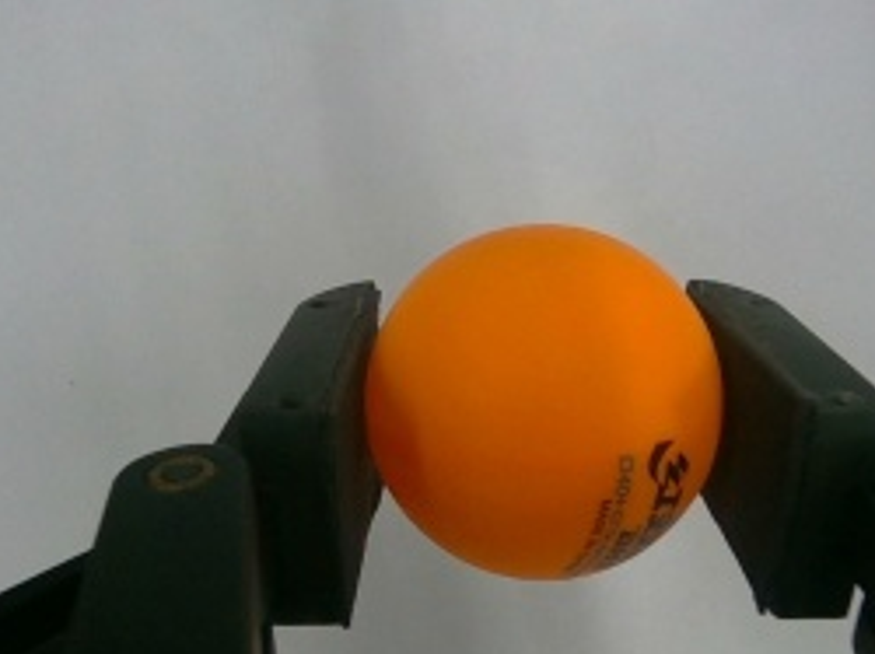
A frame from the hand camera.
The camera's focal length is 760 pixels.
**Question:** What's the orange ball's width? Tell me briefly.
**Answer:** The breadth of the orange ball is about 4.2 centimeters.

**Question:** For this image, determine the depth of the orange ball. Tell me briefly.
**Answer:** The z-distance from the camera to the orange ball is 8.2 centimeters.

